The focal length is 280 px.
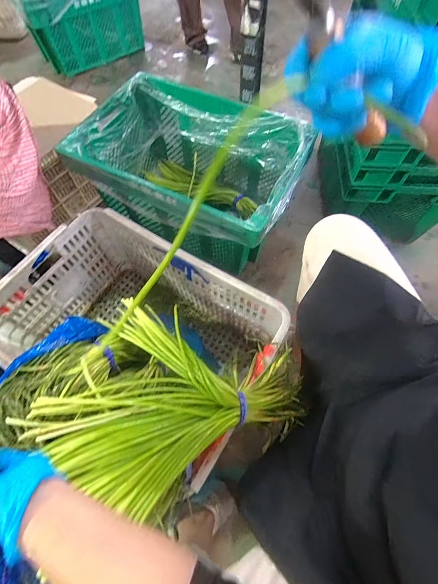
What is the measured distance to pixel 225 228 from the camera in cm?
66.1

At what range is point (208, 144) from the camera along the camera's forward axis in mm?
930

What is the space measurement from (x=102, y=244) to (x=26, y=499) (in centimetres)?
68.0

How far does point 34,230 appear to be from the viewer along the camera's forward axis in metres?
0.763

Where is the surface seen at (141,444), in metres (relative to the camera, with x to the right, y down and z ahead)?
(-0.122, 0.240, 0.445)

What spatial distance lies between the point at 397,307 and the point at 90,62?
166.4 centimetres

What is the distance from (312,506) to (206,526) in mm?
340

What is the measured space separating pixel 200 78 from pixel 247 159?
87.3 cm

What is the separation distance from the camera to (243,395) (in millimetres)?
494

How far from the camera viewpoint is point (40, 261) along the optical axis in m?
0.685

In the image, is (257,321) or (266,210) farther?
(257,321)

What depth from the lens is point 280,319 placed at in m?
0.662

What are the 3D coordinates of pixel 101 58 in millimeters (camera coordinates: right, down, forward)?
(-552, -1095, 1320)

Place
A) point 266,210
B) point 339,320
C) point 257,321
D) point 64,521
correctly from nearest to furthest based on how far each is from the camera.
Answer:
point 64,521 → point 339,320 → point 266,210 → point 257,321

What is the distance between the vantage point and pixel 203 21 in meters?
1.578

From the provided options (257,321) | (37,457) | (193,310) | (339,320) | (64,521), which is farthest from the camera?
(193,310)

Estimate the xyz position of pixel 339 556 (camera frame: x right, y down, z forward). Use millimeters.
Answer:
(142, 310, 331)

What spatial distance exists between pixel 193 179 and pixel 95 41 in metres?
0.863

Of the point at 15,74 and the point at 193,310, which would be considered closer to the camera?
the point at 193,310

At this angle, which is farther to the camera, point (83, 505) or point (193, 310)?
point (193, 310)

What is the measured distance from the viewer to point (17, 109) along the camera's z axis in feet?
2.115

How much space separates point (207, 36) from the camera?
5.253 ft

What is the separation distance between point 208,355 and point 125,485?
492mm
